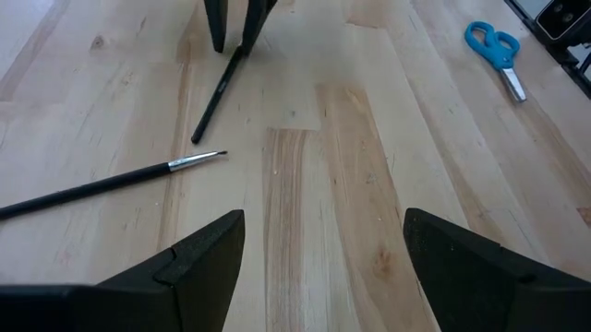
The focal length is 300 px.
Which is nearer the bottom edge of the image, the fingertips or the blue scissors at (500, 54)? The fingertips
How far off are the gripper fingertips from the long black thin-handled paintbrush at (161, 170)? 11.2 centimeters
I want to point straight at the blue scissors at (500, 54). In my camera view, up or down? Up
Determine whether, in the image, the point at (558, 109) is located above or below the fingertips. Above
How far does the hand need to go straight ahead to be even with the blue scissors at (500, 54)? 21.6 centimeters
